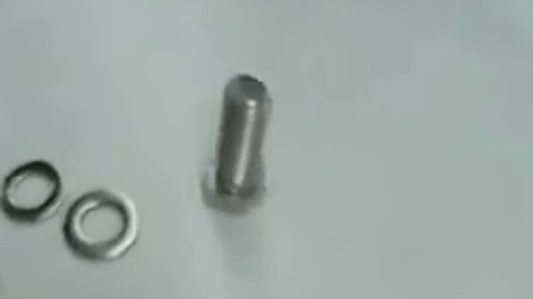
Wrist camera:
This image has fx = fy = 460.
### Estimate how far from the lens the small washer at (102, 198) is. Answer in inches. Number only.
9

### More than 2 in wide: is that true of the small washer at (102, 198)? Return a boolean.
False

